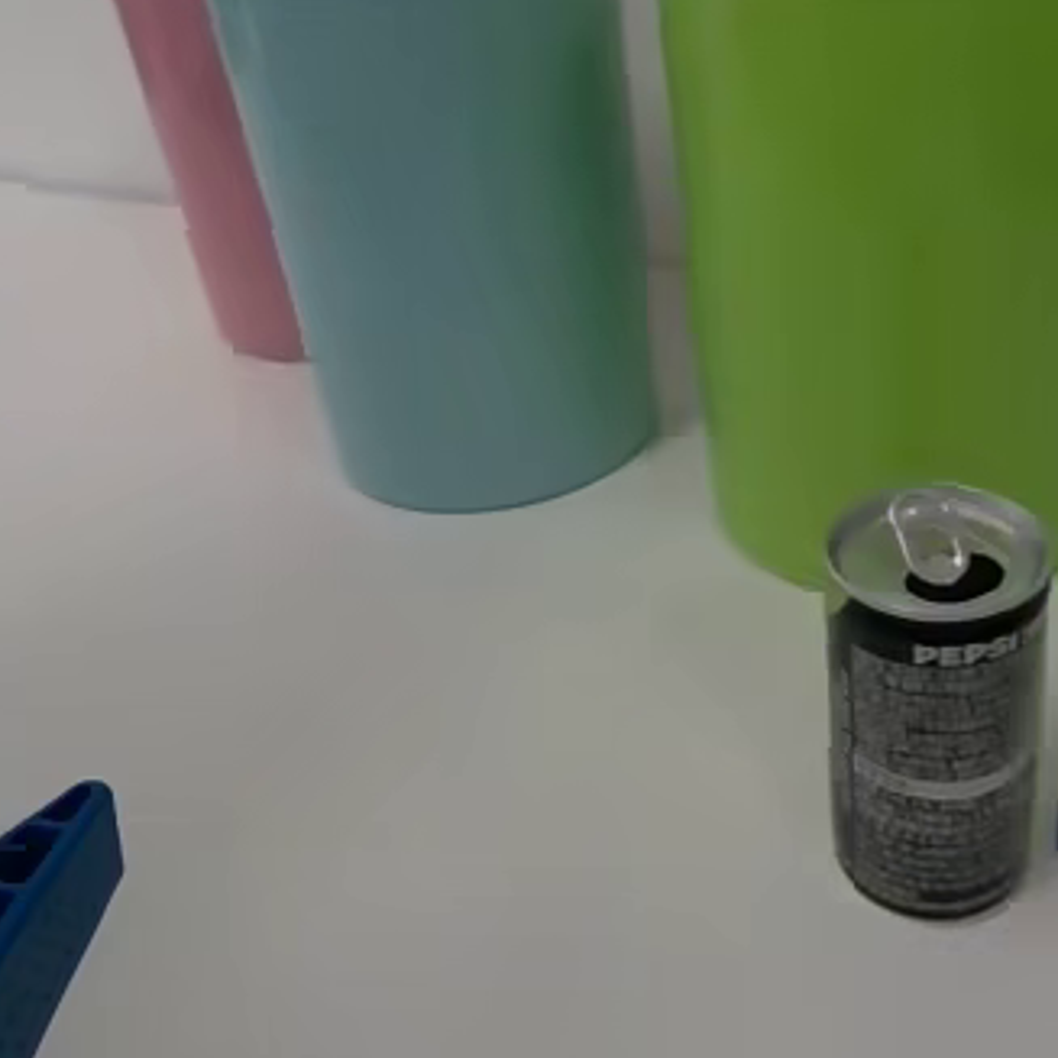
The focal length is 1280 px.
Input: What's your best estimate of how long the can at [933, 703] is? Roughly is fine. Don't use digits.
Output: four inches
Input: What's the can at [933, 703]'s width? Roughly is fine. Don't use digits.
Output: two inches
